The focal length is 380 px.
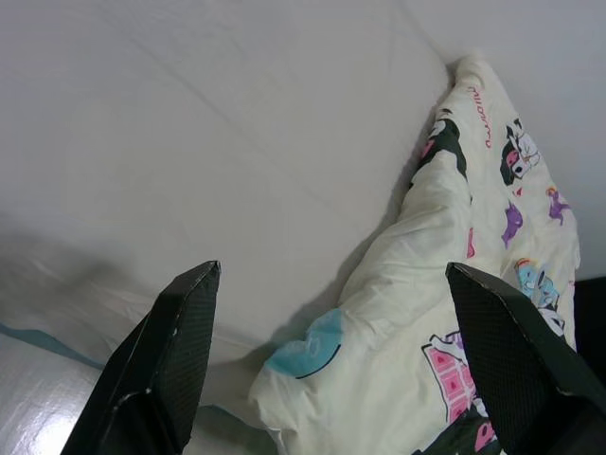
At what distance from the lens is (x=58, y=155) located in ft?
0.873

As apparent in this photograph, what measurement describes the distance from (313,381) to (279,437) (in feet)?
0.187

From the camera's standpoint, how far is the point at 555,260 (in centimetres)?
87.8

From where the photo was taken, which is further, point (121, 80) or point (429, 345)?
point (429, 345)

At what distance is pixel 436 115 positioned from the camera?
0.660m

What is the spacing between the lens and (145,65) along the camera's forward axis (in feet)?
1.088

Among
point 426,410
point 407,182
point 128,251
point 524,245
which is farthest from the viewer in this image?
point 524,245

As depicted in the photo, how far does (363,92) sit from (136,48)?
322 millimetres

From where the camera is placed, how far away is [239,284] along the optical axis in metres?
0.327

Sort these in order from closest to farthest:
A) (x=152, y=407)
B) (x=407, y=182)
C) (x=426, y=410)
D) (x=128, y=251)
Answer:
(x=152, y=407) → (x=128, y=251) → (x=426, y=410) → (x=407, y=182)

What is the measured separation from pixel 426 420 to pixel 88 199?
0.382 meters

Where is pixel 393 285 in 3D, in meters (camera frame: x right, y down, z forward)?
(0.088, 0.069, 0.374)

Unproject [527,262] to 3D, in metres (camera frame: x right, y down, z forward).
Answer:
(0.478, 0.096, 0.789)

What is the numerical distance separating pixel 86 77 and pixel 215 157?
122 millimetres

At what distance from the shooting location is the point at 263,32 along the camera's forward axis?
0.448 m

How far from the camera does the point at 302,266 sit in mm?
375

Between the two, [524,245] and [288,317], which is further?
[524,245]

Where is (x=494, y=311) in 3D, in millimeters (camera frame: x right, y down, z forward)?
(44, 22, 85)

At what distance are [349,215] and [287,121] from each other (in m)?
0.132

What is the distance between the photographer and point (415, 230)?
434 mm

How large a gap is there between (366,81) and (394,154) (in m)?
0.121

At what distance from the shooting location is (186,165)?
1.071 ft

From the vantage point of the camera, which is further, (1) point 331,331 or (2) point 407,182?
(2) point 407,182
